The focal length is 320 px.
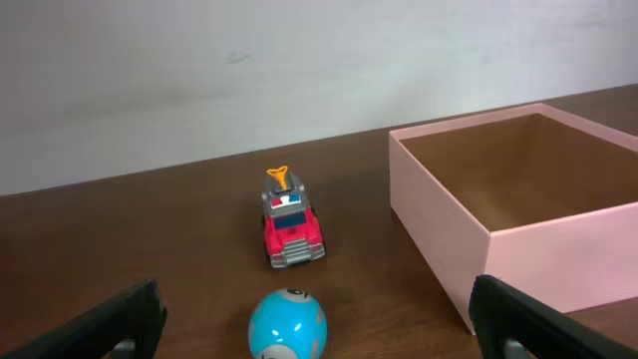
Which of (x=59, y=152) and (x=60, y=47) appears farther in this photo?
(x=59, y=152)

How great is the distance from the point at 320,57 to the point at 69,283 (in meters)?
0.49

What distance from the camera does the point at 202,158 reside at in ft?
2.06

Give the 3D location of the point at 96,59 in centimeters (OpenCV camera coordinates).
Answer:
(-36.4, -19.8, 52.2)

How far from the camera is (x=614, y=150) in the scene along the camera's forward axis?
0.30 meters

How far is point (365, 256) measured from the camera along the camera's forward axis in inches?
13.74

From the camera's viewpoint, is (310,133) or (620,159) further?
(310,133)

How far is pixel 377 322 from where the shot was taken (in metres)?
0.28

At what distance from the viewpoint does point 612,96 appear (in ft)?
2.07

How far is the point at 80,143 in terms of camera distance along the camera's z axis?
58.2 centimetres

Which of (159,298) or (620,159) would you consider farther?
(620,159)

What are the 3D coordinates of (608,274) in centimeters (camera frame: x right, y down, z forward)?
(21.7, 7.1, 24.0)

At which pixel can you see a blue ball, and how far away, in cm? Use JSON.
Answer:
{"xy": [287, 324], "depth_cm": 22.6}

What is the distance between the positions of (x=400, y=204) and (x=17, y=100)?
64.0 centimetres

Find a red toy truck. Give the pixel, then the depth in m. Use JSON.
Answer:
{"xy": [291, 228], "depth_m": 0.335}

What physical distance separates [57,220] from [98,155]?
0.15 metres

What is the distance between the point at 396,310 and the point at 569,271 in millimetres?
135

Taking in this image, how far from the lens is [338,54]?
567 mm

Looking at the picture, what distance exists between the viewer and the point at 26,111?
21.48 inches
